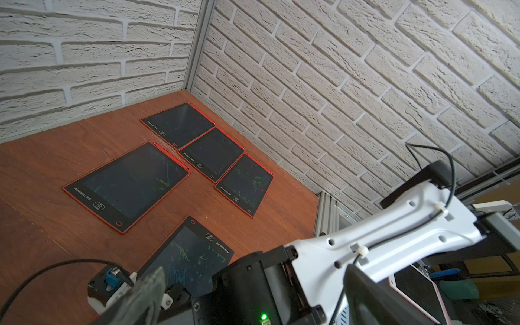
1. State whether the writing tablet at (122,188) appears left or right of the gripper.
left
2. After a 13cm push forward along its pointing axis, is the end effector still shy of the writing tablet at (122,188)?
yes
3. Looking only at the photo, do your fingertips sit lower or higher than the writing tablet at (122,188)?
lower
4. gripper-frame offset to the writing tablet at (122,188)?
left by 29.5cm, down by 13.2cm, forward by 27.7cm
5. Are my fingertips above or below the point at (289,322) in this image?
above
